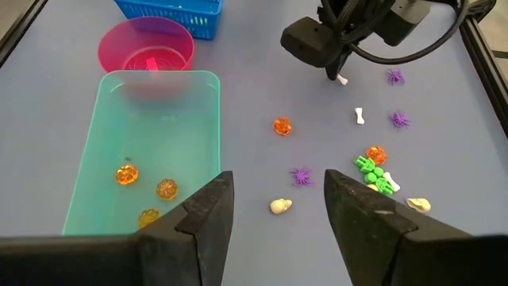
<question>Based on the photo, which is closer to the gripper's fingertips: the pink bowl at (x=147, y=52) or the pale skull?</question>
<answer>the pale skull</answer>
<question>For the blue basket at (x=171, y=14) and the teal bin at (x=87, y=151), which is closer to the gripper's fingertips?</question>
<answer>the teal bin</answer>
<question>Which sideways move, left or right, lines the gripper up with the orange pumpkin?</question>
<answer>right</answer>
